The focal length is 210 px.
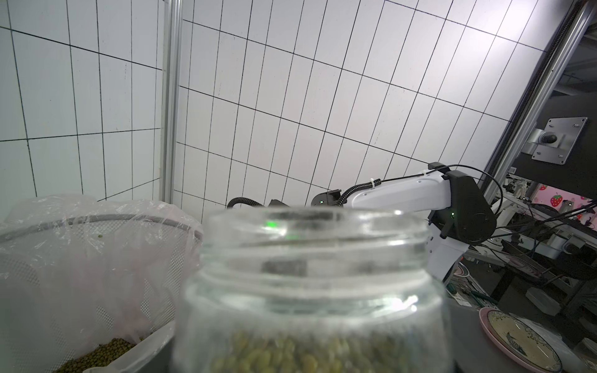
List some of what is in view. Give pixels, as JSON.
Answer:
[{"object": "open clear jar", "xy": [309, 273]}]

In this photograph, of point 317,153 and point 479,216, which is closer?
point 479,216

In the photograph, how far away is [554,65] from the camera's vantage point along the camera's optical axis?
53.6cm

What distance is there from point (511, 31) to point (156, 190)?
43.70 inches

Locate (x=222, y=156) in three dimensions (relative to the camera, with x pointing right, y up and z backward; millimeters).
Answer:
(-286, 96, -693)

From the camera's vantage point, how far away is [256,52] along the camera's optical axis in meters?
0.592

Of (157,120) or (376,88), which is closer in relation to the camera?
(376,88)

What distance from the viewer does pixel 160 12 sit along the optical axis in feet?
1.824

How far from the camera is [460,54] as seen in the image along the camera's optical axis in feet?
1.799

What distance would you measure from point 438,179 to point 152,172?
0.788 meters

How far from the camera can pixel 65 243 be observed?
10.06 inches

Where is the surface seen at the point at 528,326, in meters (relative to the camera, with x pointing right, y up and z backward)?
(0.700, -0.418, -0.668)

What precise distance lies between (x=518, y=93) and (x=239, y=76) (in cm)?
77.3

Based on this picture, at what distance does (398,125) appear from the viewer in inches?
24.04

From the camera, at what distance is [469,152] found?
0.616 meters

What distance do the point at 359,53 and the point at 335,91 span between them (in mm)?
107

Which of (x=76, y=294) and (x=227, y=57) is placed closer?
(x=76, y=294)

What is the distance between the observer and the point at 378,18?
0.540 meters
